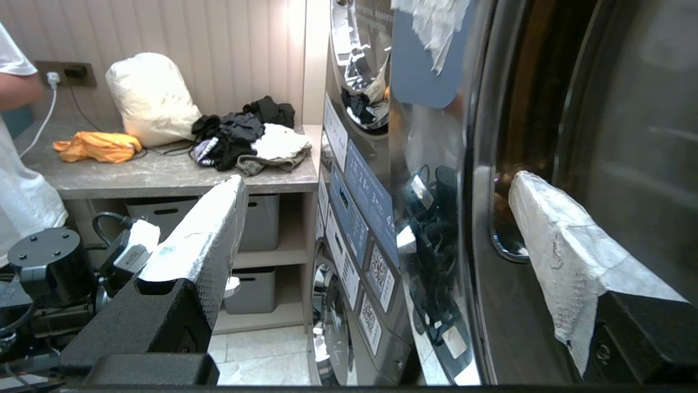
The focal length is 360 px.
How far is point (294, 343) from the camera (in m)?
1.616
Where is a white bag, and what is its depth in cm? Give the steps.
Location: (158, 111)
Edge pixels: (137, 54), (170, 142)
Size in the image = sqrt((170 - 137)^2 + (142 - 54)^2) = 94 px
Physical size ≈ 32.6 cm
Distance = focal length * physical size / size in the image = 360 * 32.6 / 94 = 124.9 cm
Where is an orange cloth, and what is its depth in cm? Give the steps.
Location: (105, 146)
Edge pixels: (97, 132), (97, 160)
Size in the image = 160 - 132 = 28 px
Physical size ≈ 9.3 cm
Distance = focal length * physical size / size in the image = 360 * 9.3 / 28 = 119.6 cm
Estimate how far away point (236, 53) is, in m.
1.397
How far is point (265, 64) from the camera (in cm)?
144.4
